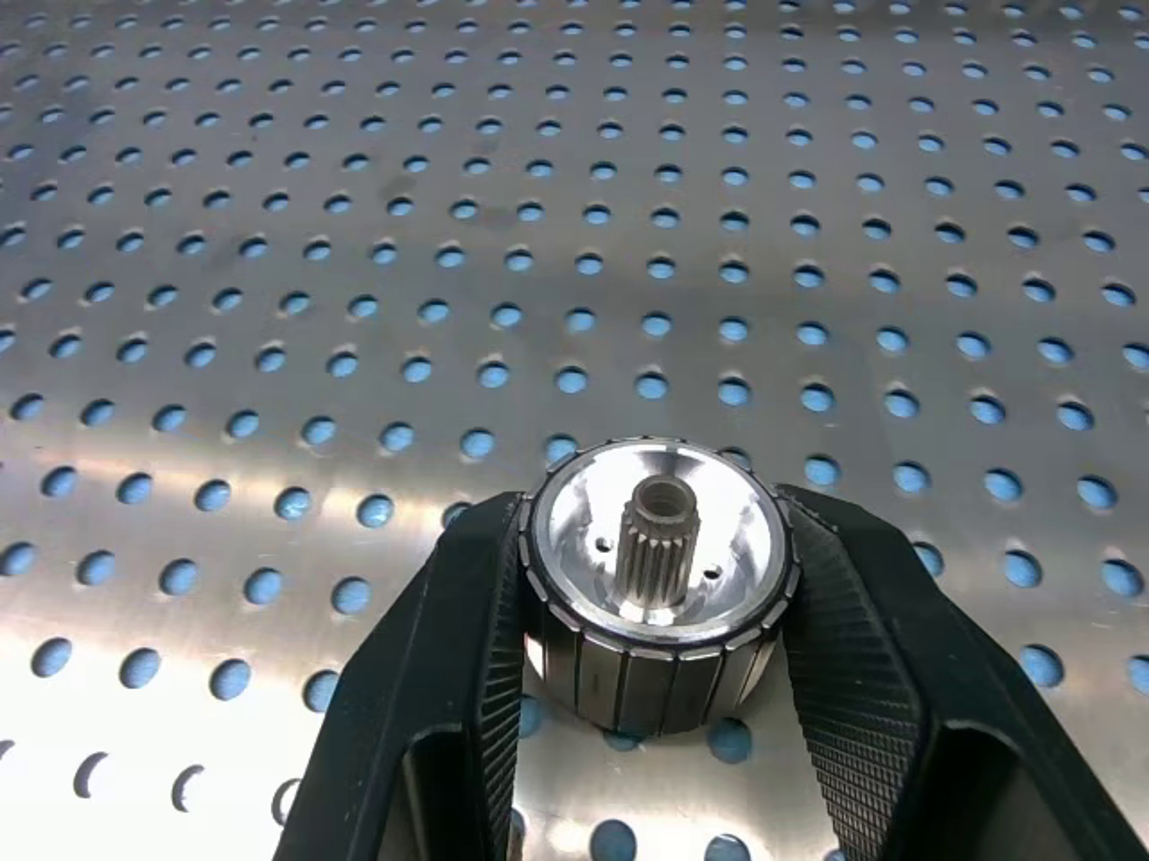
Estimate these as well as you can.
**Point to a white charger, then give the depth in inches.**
no white charger in view

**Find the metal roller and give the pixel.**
<657, 591>

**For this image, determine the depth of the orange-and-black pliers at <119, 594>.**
not visible

